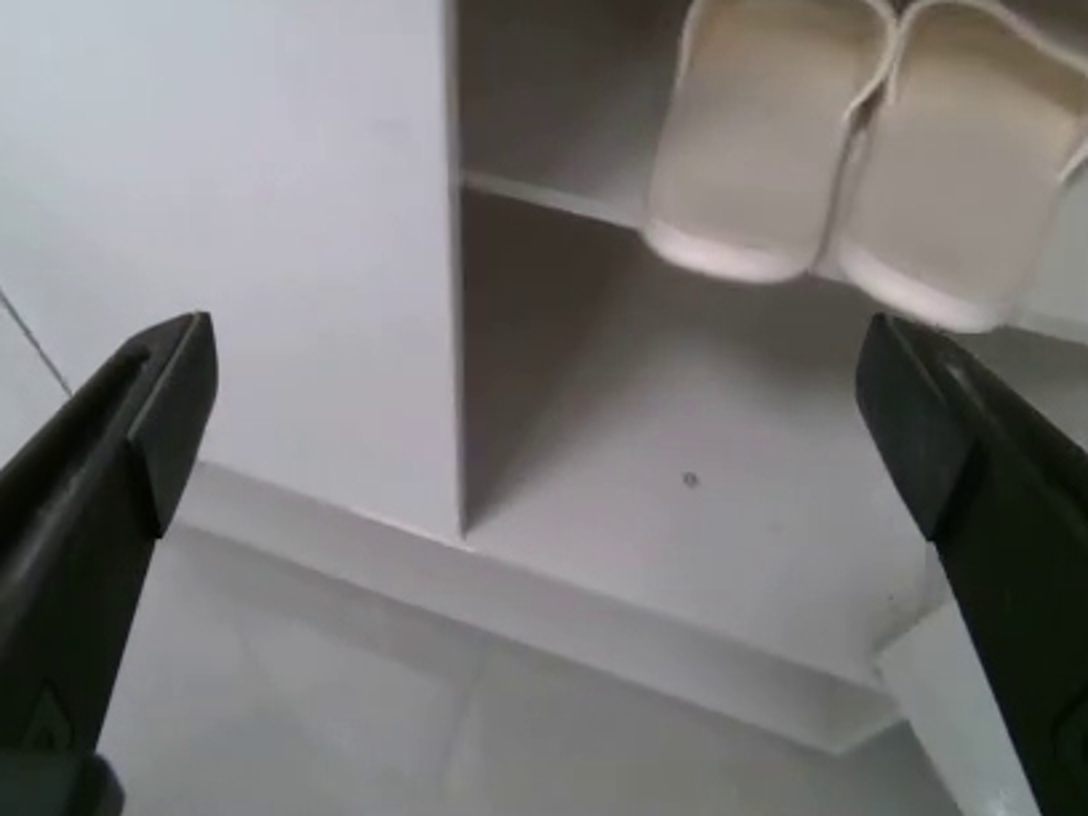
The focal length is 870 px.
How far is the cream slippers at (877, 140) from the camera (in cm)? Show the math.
Actual size ≈ 16.3 cm
Opposite edges: (674, 95), (1064, 183)
Size in the image = √((1064 - 674)² + (183 - 95)²) = 400 px
Depth = focal length · actual size / size in the image = 870 · 16.3 / 400 = 35.5 cm
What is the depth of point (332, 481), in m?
0.506
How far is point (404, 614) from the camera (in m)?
0.653
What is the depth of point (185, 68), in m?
0.284
